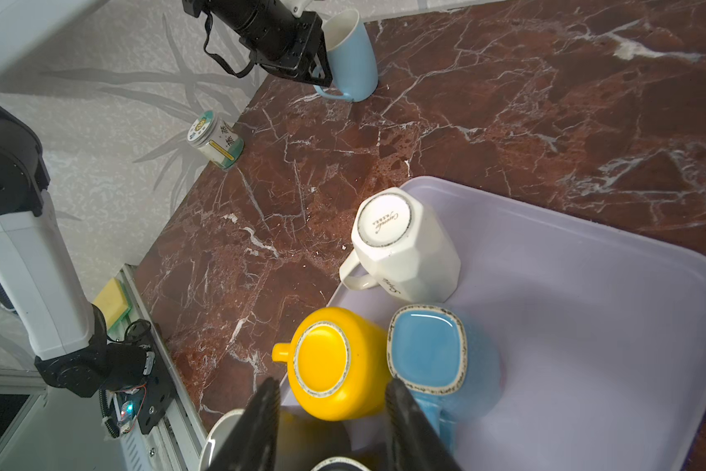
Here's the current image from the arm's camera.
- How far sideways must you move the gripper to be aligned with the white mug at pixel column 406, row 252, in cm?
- 6.1 cm right
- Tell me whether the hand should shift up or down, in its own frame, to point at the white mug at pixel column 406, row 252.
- down
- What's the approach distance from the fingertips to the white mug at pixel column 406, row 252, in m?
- 0.119 m
